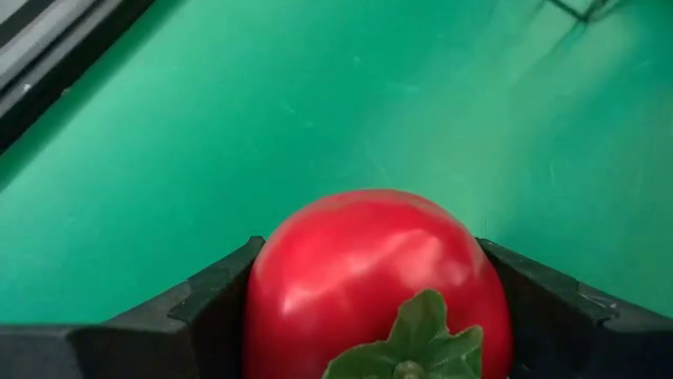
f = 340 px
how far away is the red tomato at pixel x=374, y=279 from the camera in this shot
6.5 cm.
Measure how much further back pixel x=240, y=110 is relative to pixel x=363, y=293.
15.3 cm.
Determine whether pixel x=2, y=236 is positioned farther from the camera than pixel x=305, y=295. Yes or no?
Yes.
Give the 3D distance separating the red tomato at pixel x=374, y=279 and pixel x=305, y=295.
1.4 cm.
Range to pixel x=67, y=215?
20.4 cm.
